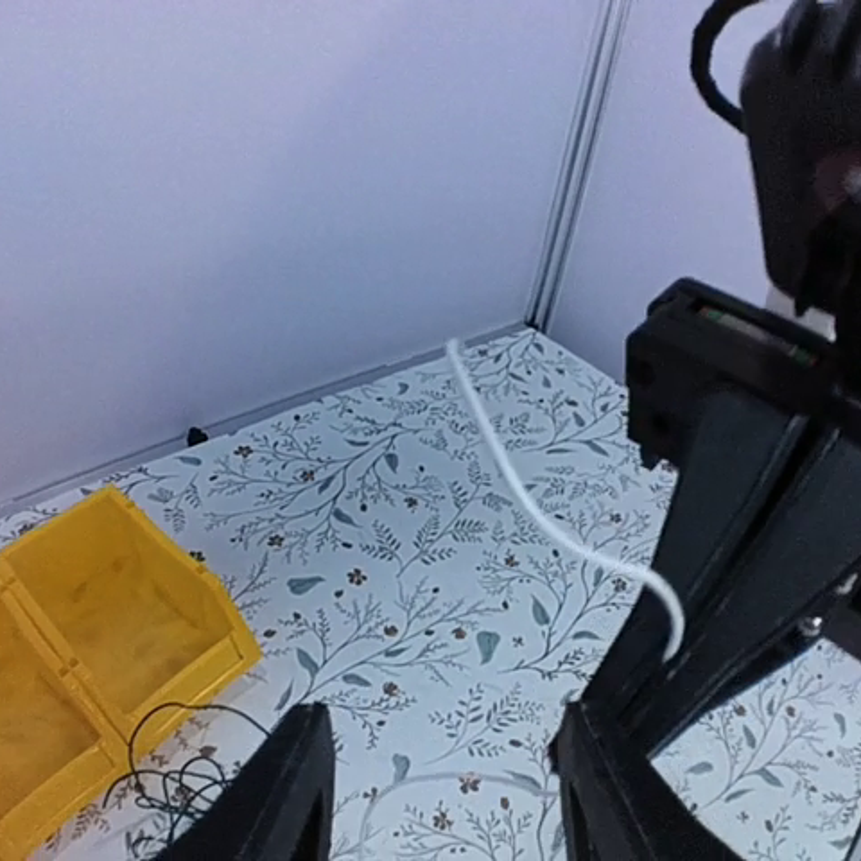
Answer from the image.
Q: Vertical misalignment, gripper frame, to the yellow bin @ 17,682: how much and which way, in centimeters?
A: down 24.3cm
Q: How much further along its pointing direction must the tool tip go to reach the level of the yellow bin @ 17,682, in centimeters?
A: 17.3cm
Q: Which direction, left or right, aligns the end effector with the yellow bin @ 17,682?
A: left
